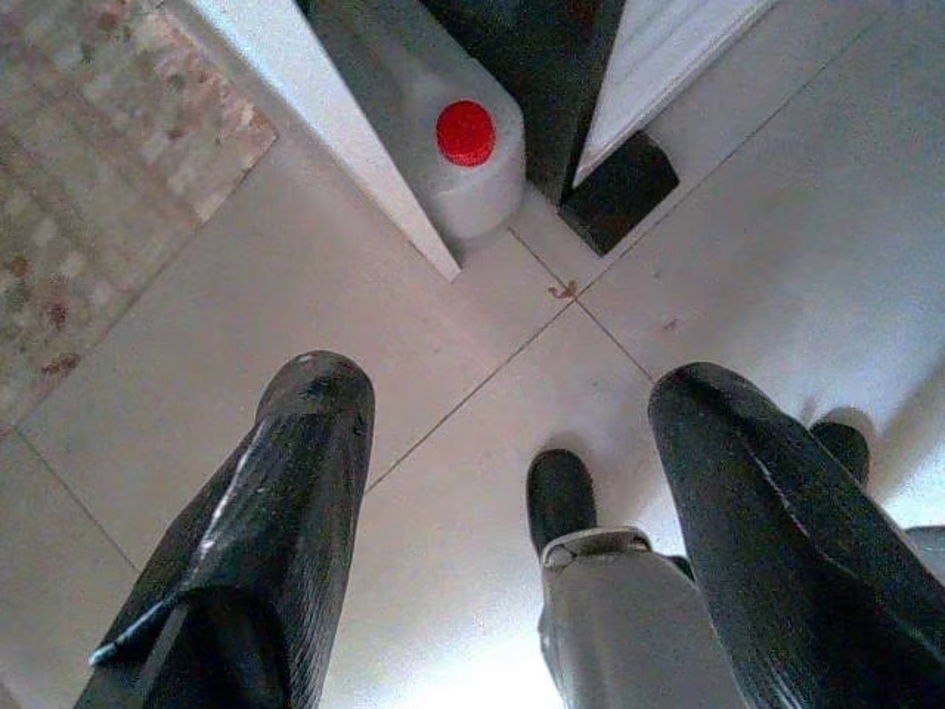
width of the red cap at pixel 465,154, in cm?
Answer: 4.4 cm
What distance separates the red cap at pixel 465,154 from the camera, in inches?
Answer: 17.7 in
